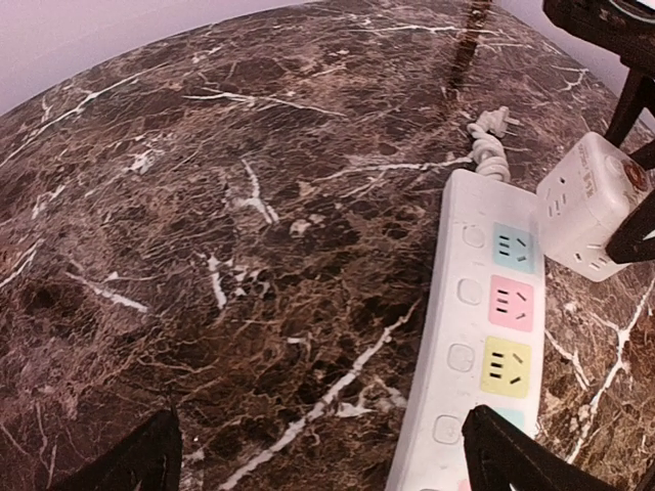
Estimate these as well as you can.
Q: From this vantage point, how far off is point [364, 201]?
A: 26.8 centimetres.
Q: camera to point [328, 328] longer than camera to point [417, 39]?
A: No.
Q: camera to point [154, 266] distance pls
A: 23.3 centimetres.
Q: Depth to point [604, 130], please.
A: 35.2 centimetres.
